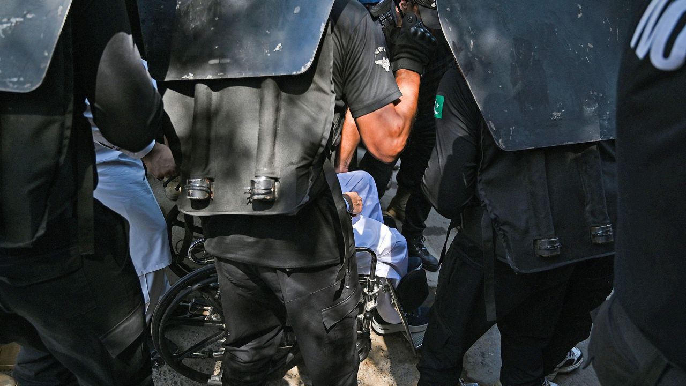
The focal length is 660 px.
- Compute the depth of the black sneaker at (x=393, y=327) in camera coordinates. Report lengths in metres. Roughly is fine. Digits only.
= 2.4
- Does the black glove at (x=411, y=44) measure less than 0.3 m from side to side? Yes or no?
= Yes
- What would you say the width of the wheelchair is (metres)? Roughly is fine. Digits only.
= 0.6
